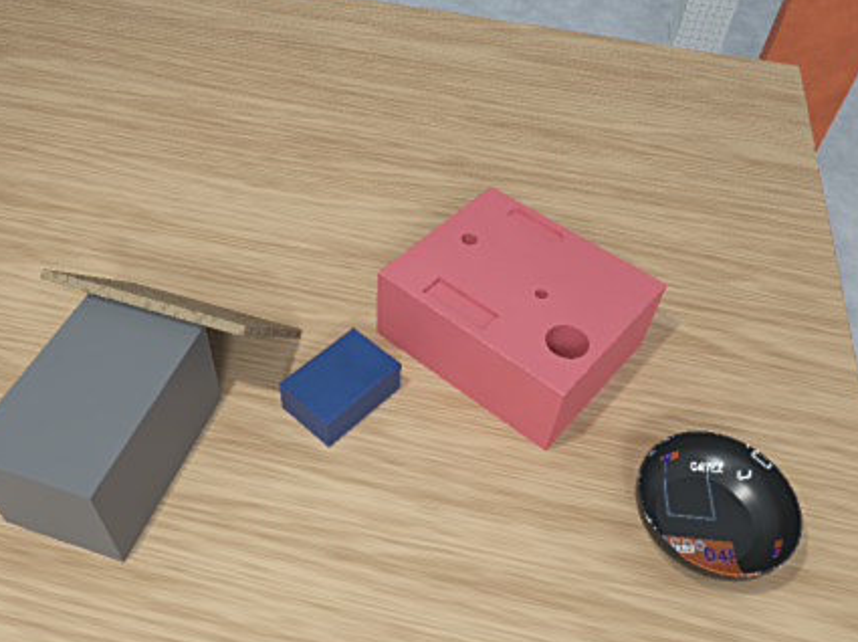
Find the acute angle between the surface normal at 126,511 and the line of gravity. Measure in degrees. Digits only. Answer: 90
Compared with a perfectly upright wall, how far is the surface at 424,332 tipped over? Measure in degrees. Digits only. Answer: 0
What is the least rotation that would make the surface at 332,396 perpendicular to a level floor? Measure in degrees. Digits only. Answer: 90
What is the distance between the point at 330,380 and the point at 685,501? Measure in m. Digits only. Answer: 0.205
